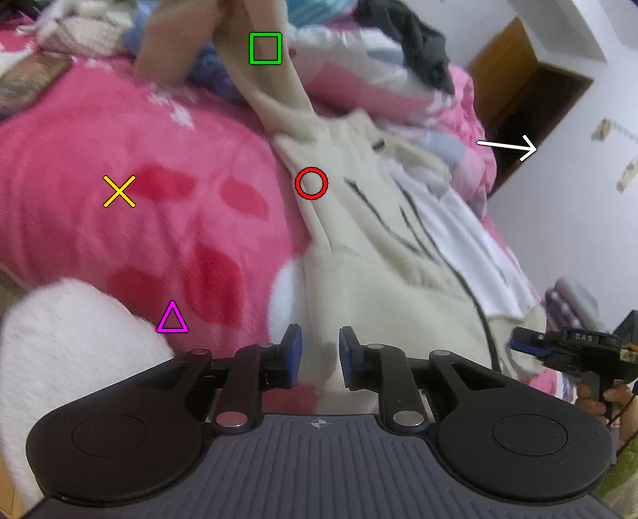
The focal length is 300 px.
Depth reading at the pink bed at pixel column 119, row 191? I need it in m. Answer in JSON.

{"value_m": 0.154}

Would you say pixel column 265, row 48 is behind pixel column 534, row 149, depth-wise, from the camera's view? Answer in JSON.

{"value": false}

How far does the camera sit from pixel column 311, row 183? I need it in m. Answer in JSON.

{"value_m": 0.270}

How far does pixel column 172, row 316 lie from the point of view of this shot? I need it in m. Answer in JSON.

{"value_m": 0.168}

